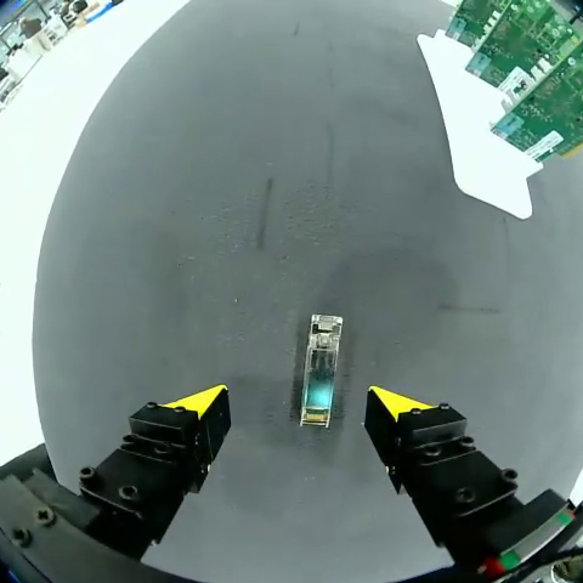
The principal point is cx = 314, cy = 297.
<question>How is the optical module positioned relative to the camera? Give its x, y, z in m, where the axes are x right, y down, z forward.</question>
<answer>(0.008, 0.036, 0.117)</answer>
